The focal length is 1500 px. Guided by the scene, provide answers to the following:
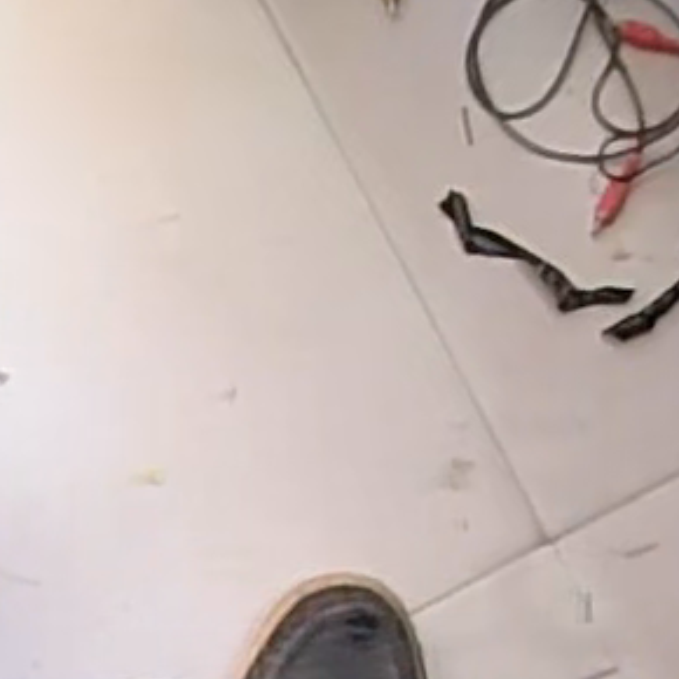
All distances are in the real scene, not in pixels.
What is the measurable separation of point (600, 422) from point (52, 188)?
30.5 centimetres

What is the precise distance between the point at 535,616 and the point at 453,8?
0.321 metres

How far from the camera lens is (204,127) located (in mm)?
789

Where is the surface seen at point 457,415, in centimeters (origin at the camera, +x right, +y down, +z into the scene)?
(5.9, 3.8, 75.2)

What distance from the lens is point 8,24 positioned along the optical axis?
80.4 centimetres

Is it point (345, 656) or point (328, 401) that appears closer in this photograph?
point (345, 656)

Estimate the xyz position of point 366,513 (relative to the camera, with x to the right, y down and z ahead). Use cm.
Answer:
(1.4, 8.7, 74.9)

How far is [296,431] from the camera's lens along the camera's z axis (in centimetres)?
76.3

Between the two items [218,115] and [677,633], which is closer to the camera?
[677,633]

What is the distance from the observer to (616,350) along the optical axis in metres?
0.752

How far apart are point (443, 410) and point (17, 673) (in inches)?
9.55

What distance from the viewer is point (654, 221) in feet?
2.494

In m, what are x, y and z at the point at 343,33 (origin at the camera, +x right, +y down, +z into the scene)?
(0.002, -0.161, 0.795)

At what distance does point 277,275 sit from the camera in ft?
2.538

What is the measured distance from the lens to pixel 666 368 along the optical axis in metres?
0.743

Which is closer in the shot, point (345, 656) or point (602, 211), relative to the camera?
point (345, 656)

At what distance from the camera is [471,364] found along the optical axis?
75.5 centimetres

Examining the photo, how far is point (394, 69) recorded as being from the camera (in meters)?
0.792

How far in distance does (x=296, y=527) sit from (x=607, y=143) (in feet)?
0.829

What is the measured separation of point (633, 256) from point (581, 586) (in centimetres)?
16.9

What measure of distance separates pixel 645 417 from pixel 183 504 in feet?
0.769
